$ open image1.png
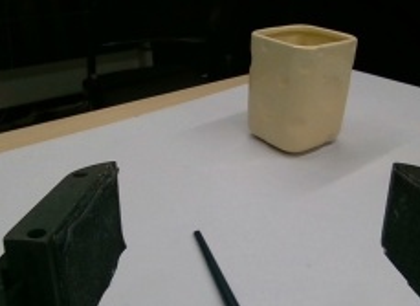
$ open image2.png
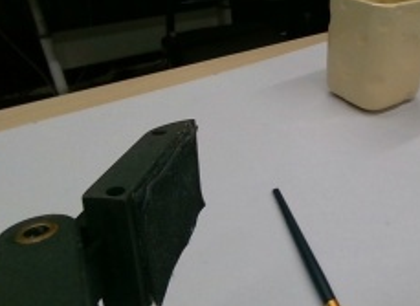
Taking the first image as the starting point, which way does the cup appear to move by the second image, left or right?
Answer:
right
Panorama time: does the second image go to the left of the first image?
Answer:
yes
